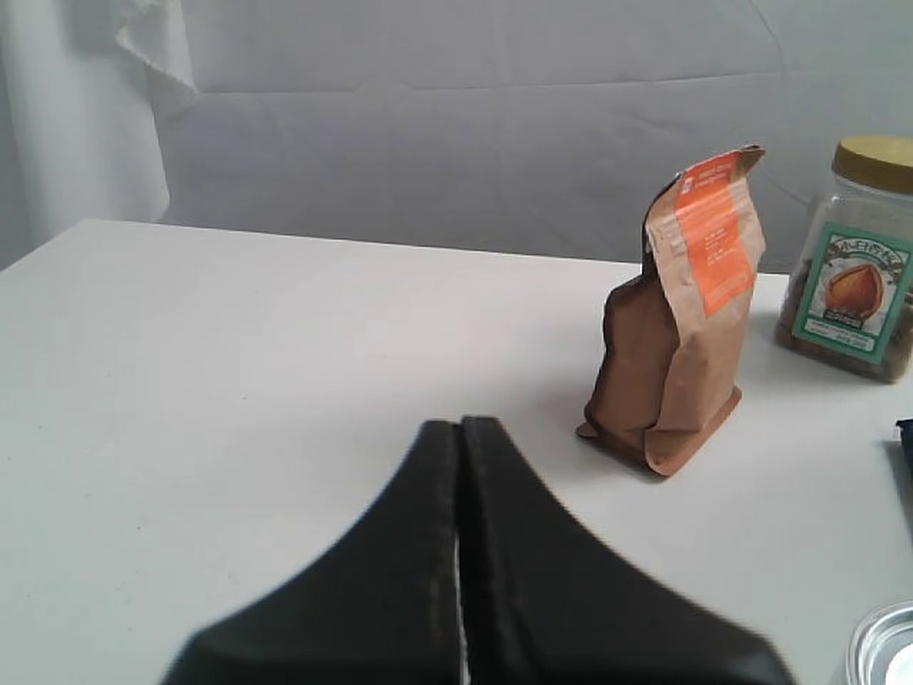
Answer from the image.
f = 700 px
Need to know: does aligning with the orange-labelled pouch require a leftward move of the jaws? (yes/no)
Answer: no
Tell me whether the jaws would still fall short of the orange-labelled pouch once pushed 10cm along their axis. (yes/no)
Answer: yes
